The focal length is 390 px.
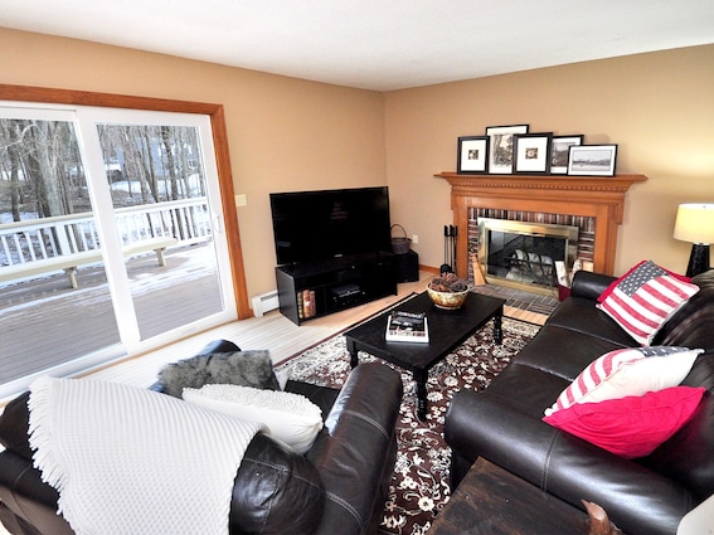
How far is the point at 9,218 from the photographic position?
351 centimetres

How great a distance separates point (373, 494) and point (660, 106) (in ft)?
12.4

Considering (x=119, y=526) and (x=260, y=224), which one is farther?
(x=260, y=224)

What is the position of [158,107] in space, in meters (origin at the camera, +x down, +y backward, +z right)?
(-1.24, -3.01, -1.55)

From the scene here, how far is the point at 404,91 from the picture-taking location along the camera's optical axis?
4753 mm

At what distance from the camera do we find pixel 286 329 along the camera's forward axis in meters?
3.63

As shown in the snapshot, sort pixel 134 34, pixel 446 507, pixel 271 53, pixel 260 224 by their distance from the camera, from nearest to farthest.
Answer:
pixel 446 507 < pixel 134 34 < pixel 271 53 < pixel 260 224

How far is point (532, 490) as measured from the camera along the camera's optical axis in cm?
110

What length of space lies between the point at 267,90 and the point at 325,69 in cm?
60

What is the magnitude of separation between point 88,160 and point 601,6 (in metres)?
3.41

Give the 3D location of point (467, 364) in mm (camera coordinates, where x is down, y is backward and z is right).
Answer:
(703, -2828, 802)

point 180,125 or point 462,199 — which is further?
point 462,199

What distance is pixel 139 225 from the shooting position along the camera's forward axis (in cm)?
490

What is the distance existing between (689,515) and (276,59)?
3523 millimetres

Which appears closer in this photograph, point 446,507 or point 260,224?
point 446,507

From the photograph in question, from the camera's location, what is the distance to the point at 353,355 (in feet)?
8.58

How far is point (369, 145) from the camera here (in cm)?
489

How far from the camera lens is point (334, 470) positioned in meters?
1.17

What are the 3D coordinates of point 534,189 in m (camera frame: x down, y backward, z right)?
(-0.79, -3.95, 1.79)

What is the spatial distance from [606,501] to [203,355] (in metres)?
1.41

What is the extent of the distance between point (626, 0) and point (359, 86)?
277cm

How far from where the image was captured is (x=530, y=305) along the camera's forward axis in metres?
3.89

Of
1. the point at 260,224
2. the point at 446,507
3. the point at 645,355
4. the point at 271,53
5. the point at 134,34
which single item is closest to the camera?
the point at 446,507
